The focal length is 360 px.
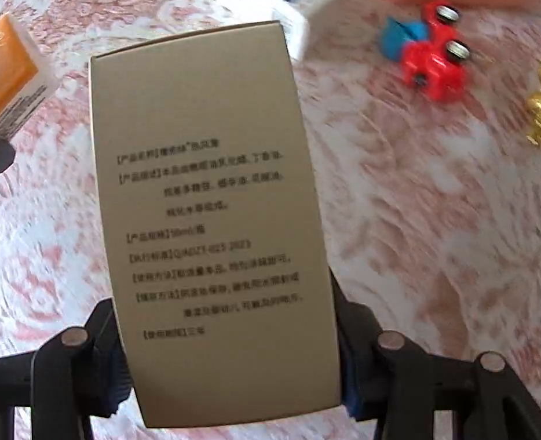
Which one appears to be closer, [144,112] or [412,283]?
[144,112]

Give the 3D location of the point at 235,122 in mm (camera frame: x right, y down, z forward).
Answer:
(-8, -22, 79)

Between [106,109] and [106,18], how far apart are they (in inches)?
6.98

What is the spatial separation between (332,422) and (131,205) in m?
0.16

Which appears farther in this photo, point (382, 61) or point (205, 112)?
point (382, 61)

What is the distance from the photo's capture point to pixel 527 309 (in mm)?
175

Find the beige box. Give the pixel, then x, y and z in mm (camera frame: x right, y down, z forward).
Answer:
(213, 220), at (-13, 0, 79)

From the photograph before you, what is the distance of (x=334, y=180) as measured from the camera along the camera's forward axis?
182mm

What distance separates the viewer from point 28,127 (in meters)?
0.18

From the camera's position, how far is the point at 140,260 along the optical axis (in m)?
0.08

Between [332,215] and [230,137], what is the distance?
0.11m

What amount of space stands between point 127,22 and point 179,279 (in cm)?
19.9

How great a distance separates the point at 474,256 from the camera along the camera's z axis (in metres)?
0.18

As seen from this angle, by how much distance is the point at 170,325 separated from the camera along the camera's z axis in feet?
0.26

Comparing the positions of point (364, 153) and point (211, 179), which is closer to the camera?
point (211, 179)

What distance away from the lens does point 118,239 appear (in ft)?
0.25

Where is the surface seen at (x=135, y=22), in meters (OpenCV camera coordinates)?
(-0.086, -0.128, 0.195)

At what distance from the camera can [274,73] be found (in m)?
0.08
